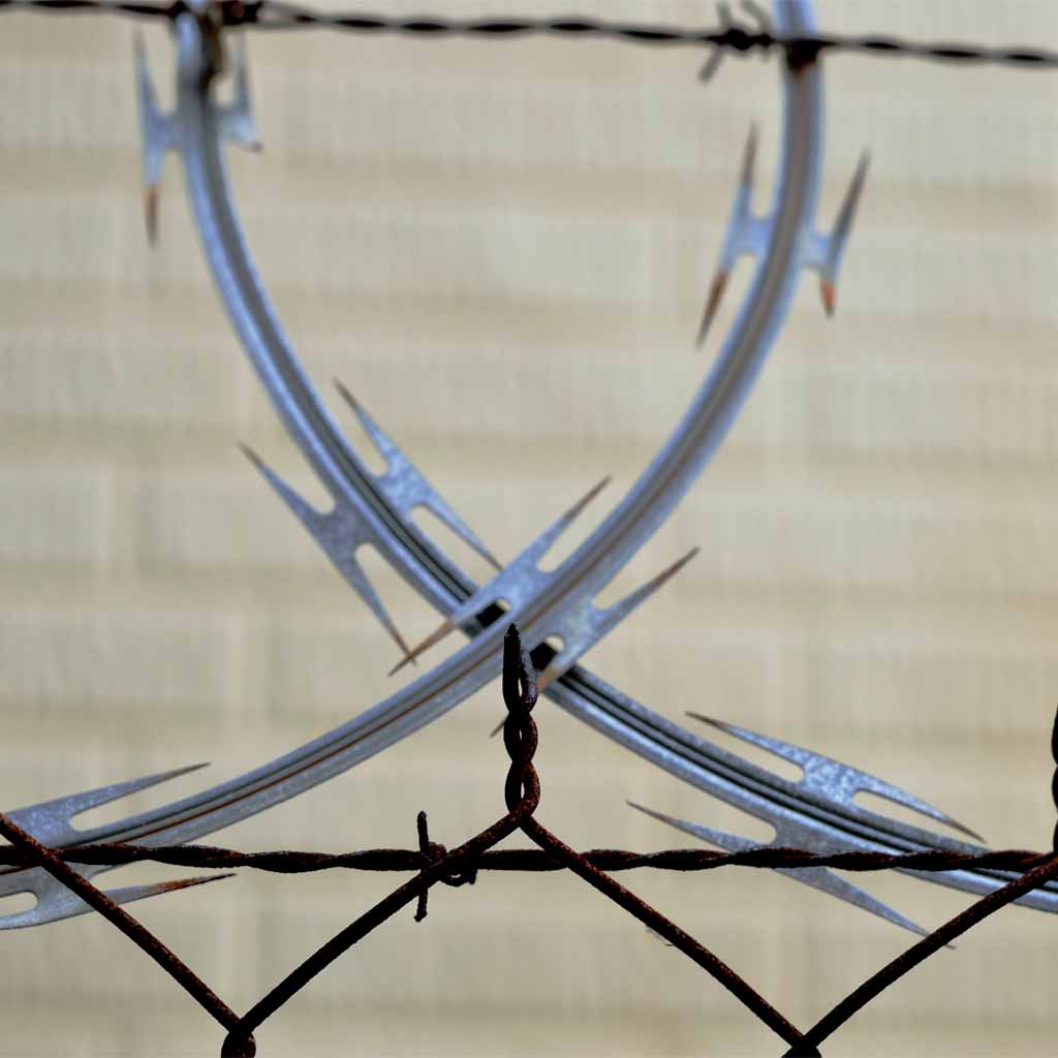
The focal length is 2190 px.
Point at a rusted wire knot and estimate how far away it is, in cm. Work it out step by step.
Location: (520, 721)
Edge pixels: (511, 624), (522, 800)
Size in pixels = √((522 − 511)² + (800 − 624)²) = 176 px
Physical size ≈ 2.4 cm
Distance from the camera = focal length × physical size / size in pixels = 2190 × 2.4 / 176 = 29.9 cm
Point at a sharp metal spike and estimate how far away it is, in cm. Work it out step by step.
Location: (799, 873)
Edge pixels: (629, 801), (926, 930)
Size in pixels = √((926 − 629)² + (930 − 801)²) = 324 px
Physical size ≈ 5.1 cm
Distance from the camera = focal length × physical size / size in pixels = 2190 × 5.1 / 324 = 34.5 cm
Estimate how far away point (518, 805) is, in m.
0.310
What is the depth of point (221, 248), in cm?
38.4
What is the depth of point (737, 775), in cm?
35.3
